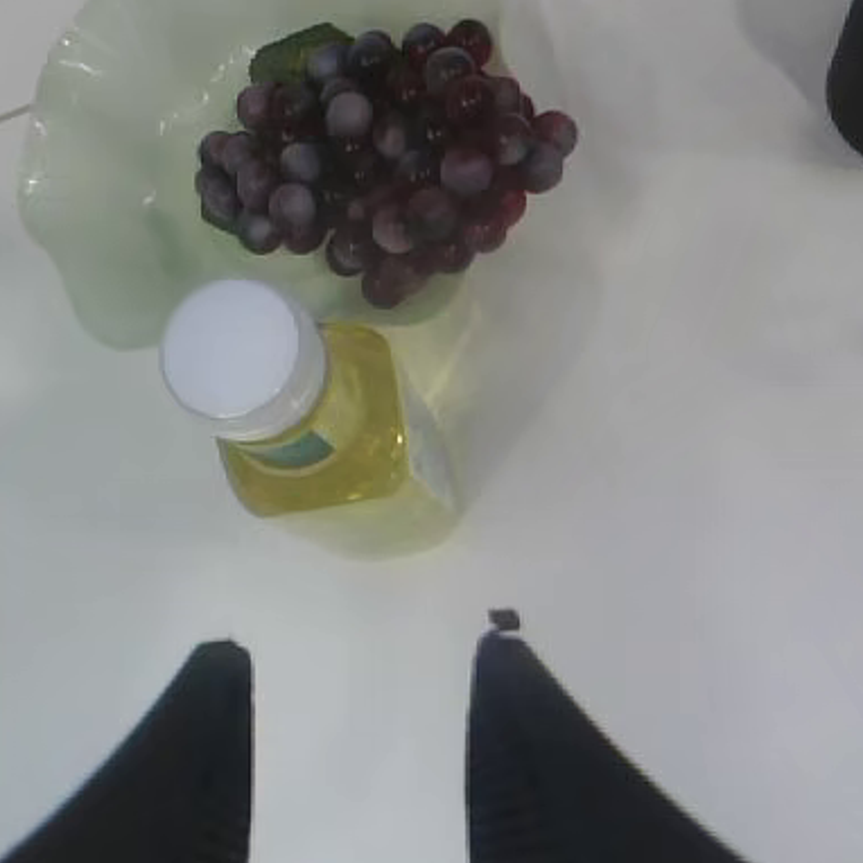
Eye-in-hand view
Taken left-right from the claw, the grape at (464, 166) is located 4 centimeters right.
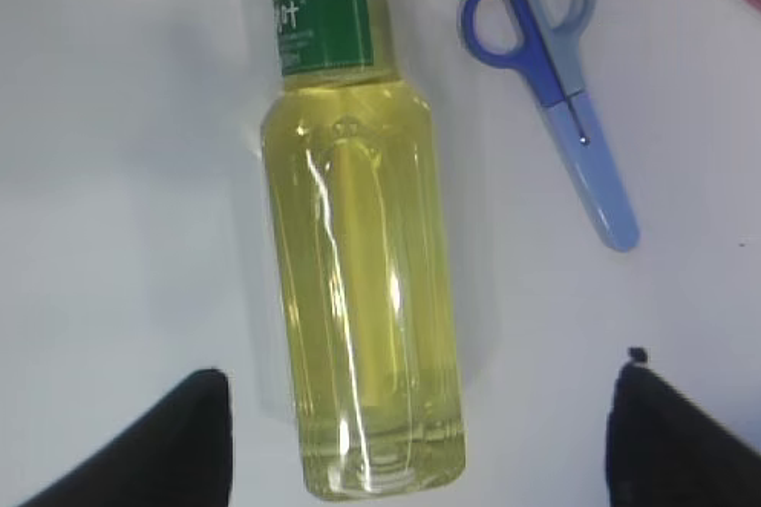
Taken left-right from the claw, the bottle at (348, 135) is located 2 centimeters left.
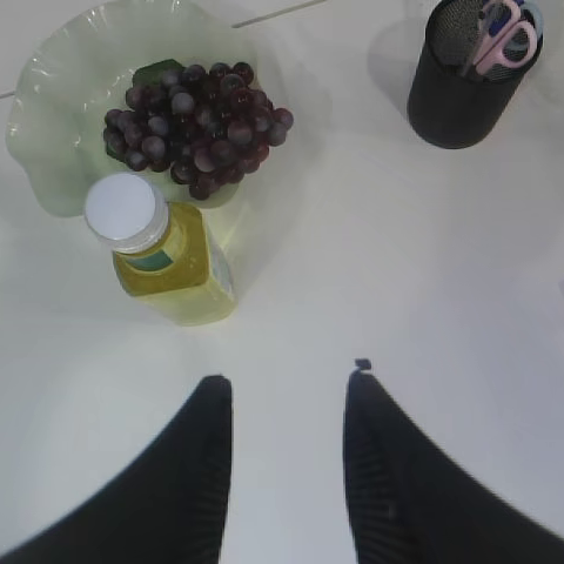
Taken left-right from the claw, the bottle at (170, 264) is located 7 centimeters left.
